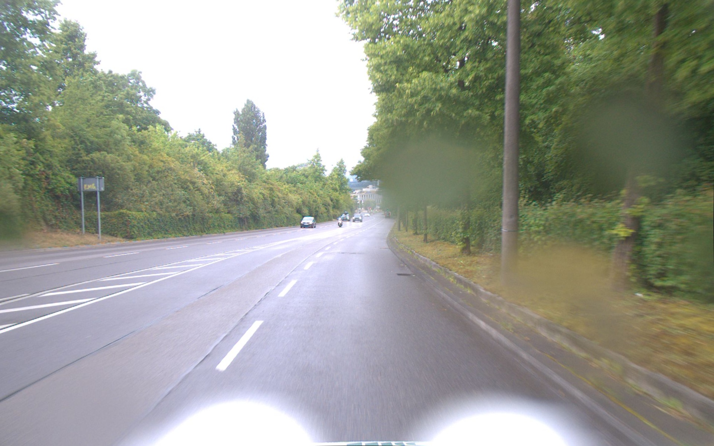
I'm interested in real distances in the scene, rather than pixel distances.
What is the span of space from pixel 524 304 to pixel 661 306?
1.89m

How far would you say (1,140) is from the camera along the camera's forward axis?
2614cm

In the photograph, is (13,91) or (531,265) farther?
(13,91)

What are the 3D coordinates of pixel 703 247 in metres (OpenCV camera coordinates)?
(3.80, 0.30, 6.72)

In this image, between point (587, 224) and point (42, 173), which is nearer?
point (587, 224)

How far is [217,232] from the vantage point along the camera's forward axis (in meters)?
46.5

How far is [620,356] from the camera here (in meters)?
5.43

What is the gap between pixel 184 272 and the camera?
16361 mm

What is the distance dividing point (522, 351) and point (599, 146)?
11476 mm

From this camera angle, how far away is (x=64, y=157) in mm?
30338

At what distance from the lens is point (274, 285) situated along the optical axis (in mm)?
14012

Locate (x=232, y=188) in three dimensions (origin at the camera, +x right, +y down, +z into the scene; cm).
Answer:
(-1128, -255, 5189)

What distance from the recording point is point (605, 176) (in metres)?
19.3

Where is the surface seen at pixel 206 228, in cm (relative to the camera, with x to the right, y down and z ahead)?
(-1180, 62, 4542)

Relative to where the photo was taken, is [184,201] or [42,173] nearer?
[42,173]

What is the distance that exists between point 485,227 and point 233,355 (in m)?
12.3

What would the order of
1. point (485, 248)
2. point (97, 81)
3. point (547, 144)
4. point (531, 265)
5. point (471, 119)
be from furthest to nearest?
point (97, 81), point (547, 144), point (485, 248), point (471, 119), point (531, 265)

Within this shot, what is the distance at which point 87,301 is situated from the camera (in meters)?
10.6

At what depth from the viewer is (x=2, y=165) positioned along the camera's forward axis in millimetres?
23017

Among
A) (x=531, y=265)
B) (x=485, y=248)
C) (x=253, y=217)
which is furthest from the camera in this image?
(x=253, y=217)

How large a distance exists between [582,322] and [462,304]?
3.55 meters

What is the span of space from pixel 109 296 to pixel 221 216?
1523 inches

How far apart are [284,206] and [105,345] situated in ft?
240
